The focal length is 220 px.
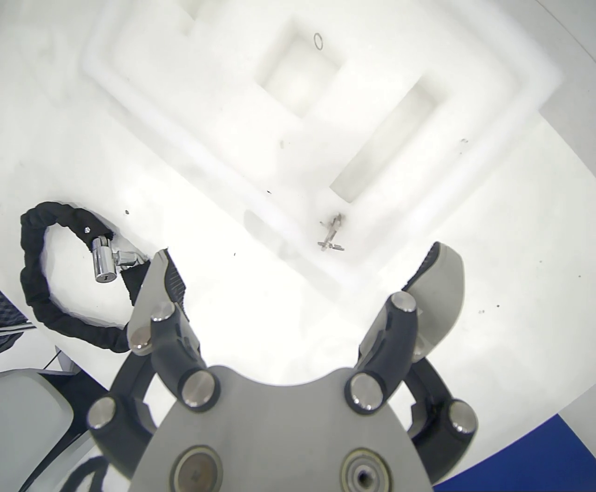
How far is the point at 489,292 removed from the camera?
0.649 ft

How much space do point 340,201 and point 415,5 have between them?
14.0 centimetres

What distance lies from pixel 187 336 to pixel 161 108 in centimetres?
18.0

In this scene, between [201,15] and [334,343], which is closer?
[201,15]

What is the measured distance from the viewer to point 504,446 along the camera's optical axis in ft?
0.774

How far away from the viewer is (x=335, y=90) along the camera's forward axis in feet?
0.509

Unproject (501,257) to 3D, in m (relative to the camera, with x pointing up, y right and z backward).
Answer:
(-0.020, 0.196, -0.189)

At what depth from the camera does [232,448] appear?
4.9cm

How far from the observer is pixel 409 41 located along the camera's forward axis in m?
0.138

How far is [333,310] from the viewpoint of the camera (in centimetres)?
23.0

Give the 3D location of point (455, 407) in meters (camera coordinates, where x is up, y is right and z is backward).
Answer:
(-0.054, 0.052, -0.063)

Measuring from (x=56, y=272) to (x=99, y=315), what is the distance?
3.33 inches

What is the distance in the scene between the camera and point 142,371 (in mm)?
75

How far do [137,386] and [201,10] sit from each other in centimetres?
23.9

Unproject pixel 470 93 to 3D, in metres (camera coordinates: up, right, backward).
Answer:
(0.096, 0.124, -0.138)

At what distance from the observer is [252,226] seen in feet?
0.731

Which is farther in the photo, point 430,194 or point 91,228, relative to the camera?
point 91,228

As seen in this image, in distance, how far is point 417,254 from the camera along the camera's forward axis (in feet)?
0.661

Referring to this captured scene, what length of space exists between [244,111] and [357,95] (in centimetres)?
8.4

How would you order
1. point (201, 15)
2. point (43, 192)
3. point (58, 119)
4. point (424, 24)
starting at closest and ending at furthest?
1. point (424, 24)
2. point (201, 15)
3. point (58, 119)
4. point (43, 192)

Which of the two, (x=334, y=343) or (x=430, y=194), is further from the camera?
(x=334, y=343)

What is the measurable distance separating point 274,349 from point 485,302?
0.741 feet

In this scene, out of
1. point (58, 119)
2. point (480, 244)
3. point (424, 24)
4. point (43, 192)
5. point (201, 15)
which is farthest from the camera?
point (43, 192)
